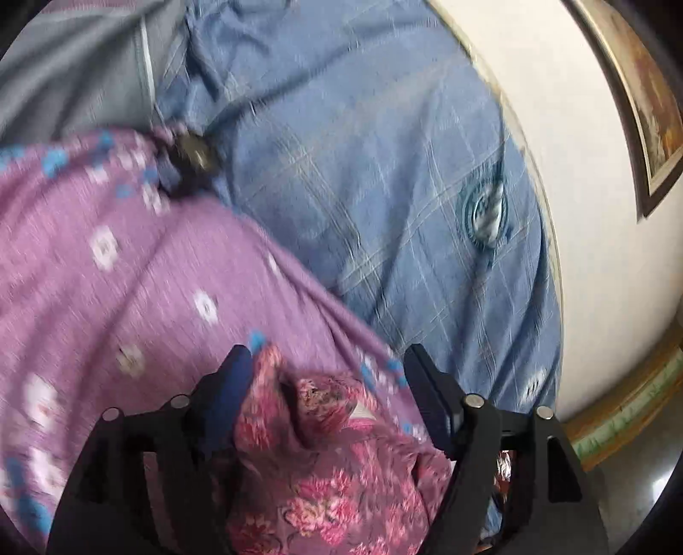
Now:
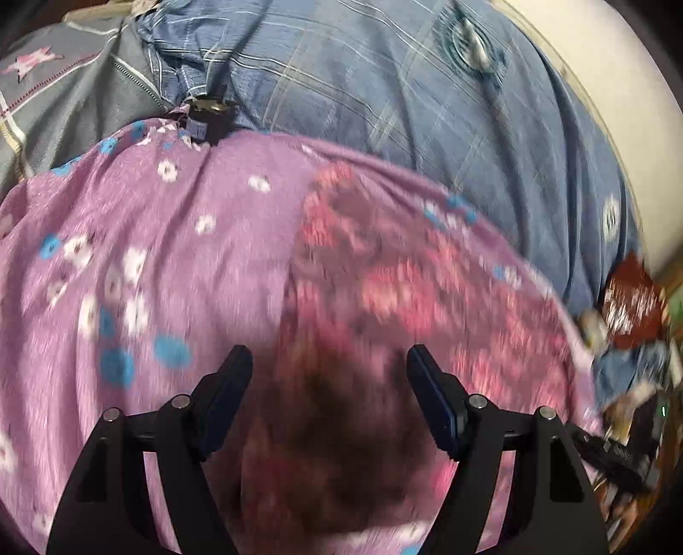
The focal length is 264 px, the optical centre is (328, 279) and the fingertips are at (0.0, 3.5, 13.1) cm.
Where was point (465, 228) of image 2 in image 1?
[392, 385]
